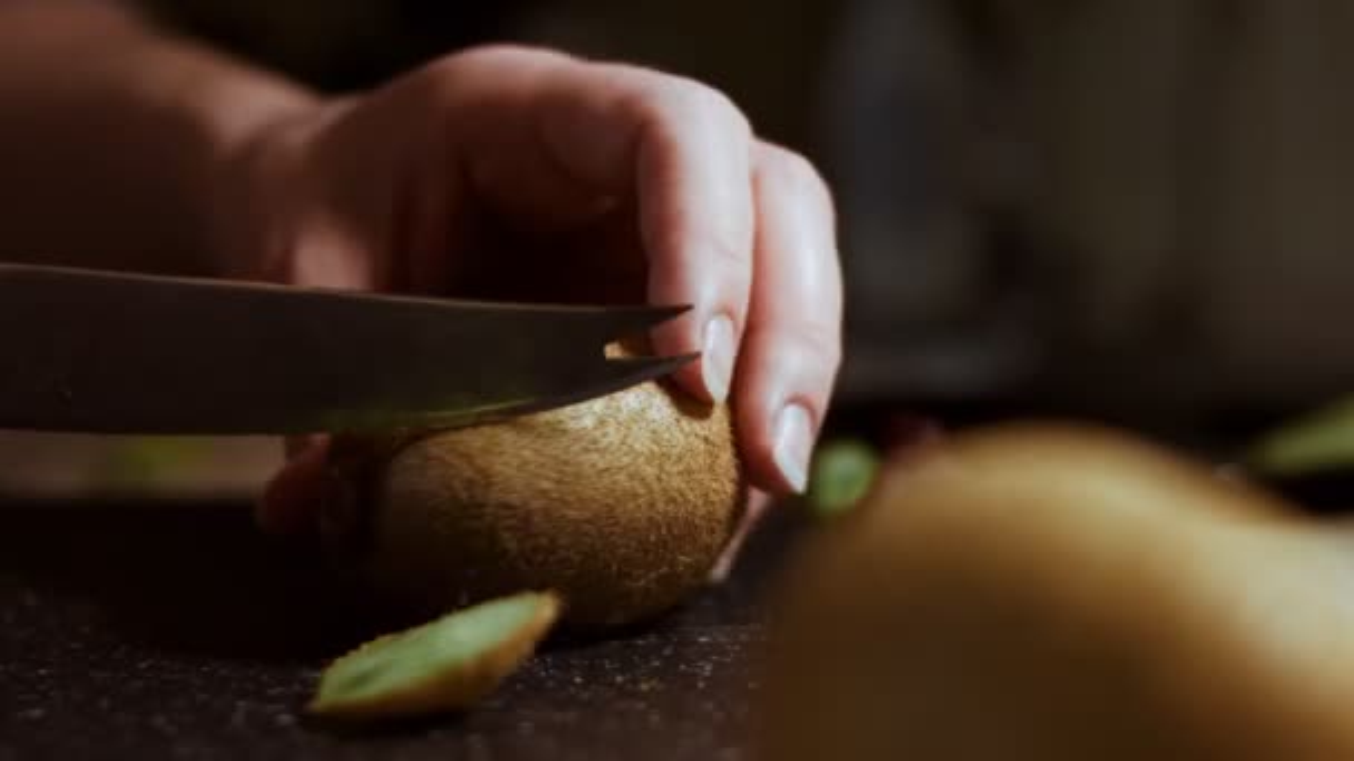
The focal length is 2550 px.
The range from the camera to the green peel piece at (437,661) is 0.344 m.
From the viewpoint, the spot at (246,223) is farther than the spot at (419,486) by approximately 0.129 m.
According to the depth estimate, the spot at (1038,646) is 0.263 m from the camera.
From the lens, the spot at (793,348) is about 0.410 m away.
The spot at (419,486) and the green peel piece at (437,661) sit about 0.037 m from each other.
